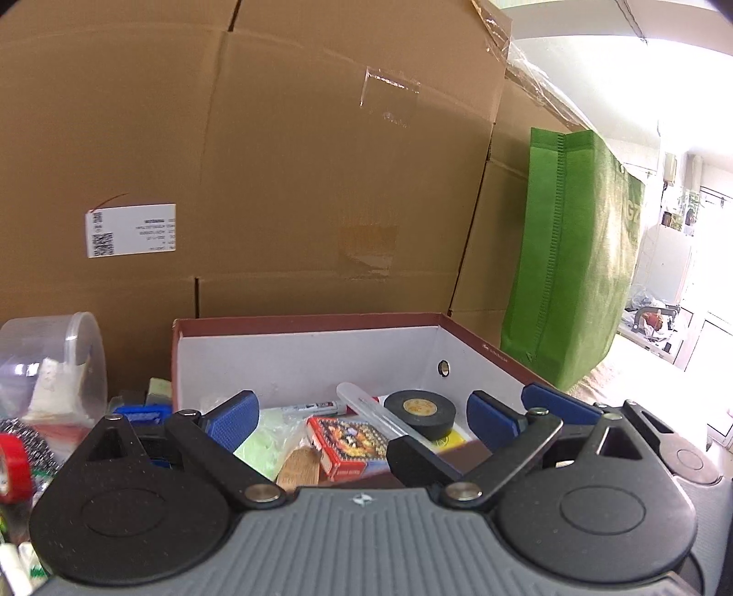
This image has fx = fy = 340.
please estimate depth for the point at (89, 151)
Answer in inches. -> Looks like 7.1 in.
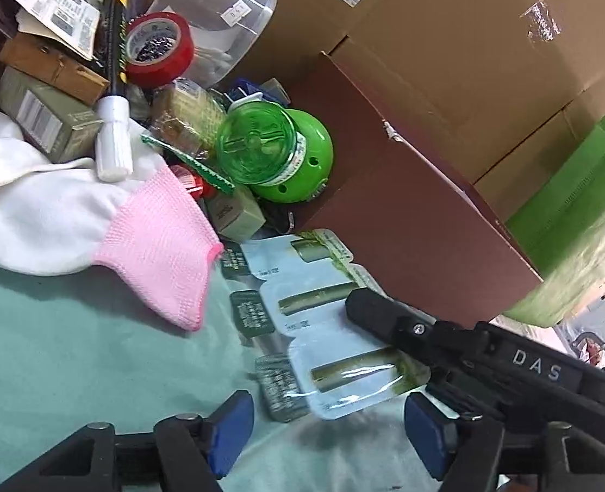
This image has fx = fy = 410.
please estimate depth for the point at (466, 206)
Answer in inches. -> Looks like 11.0 in.
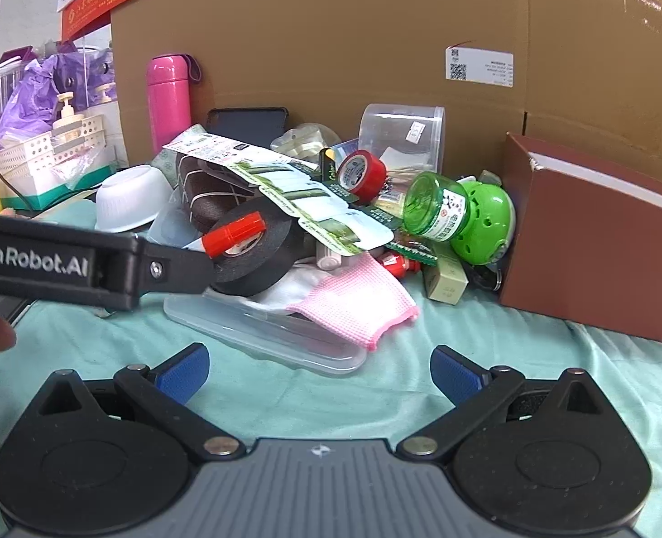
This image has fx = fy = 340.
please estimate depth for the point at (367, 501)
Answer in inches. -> Looks like 1.7 in.
